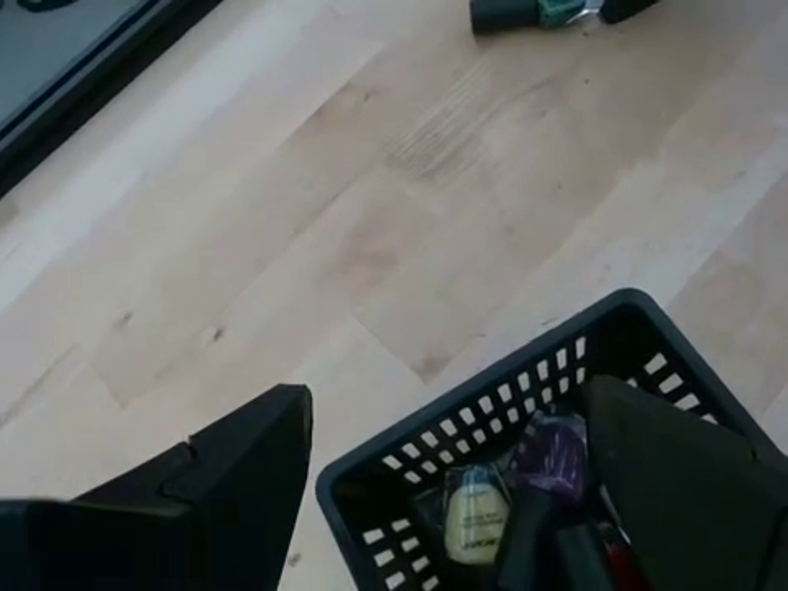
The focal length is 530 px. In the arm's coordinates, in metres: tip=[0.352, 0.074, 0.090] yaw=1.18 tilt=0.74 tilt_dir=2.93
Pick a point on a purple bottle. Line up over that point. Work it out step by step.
Purple bottle: at (550, 455)
Going straight down, the gripper lands at: (464, 435)
Gap right in the picture ≈ 0.026 m
Gap up in the picture ≈ -0.006 m
Picture right, in the arm's axes = (cos(yaw), sin(yaw)) = (cos(1.18), sin(1.18)) = (0.381, 0.925)
Picture up, in the arm's axes = (-sin(yaw), cos(yaw)) = (-0.925, 0.381)
Move = gap right · picture right + gap up · picture up = 0.026 · (0.381, 0.925) + (-0.006) · (-0.925, 0.381) = (0.015, 0.022) m
New position = tip + move = (0.352, 0.074) + (0.015, 0.022) = (0.367, 0.096) m
Length of the move = √(0.015² + 0.022²) = 0.027 m
Lined up before the move (within 0.02 m)? 0.027 ≥ 0.02, so no
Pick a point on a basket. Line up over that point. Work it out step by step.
Basket: at (560, 417)
Going straight down, the gripper lands at: (464, 435)
Gap right in the picture ≈ 0.032 m
Gap up in the picture ≈ 0.007 m
Picture right, in the arm's axes = (cos(yaw), sin(yaw)) = (cos(1.18), sin(1.18)) = (0.381, 0.925)
Picture up, in the arm's axes = (-sin(yaw), cos(yaw)) = (-0.925, 0.381)
Move = gap right · picture right + gap up · picture up = 0.032 · (0.381, 0.925) + 0.007 · (-0.925, 0.381) = (0.006, 0.032) m
New position = tip + move = (0.352, 0.074) + (0.006, 0.032) = (0.358, 0.106) m
Length of the move = √(0.006² + 0.032²) = 0.033 m
Lined up before the move (within 0.02 m)? 0.033 ≥ 0.02, so no
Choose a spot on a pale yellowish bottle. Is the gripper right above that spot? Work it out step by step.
Pale yellowish bottle: at (473, 513)
Going straight down, the gripper lands at: (464, 435)
Gap right in the picture ≈ 0.001 m
Gap up in the picture ≈ -0.023 m
Picture right, in the arm's axes = (cos(yaw), sin(yaw)) = (cos(1.18), sin(1.18)) = (0.381, 0.925)
Picture up, in the arm's axes = (-sin(yaw), cos(yaw)) = (-0.925, 0.381)
Move = gap right · picture right + gap up · picture up = 0.001 · (0.381, 0.925) + (-0.023) · (-0.925, 0.381) = (0.022, -0.008) m
New position = tip + move = (0.352, 0.074) + (0.022, -0.008) = (0.374, 0.066) m
Length of the move = √(0.022² + (-0.008)²) = 0.023 m
Lined up (within 0.02 m)? 0.023 ≥ 0.02, so no
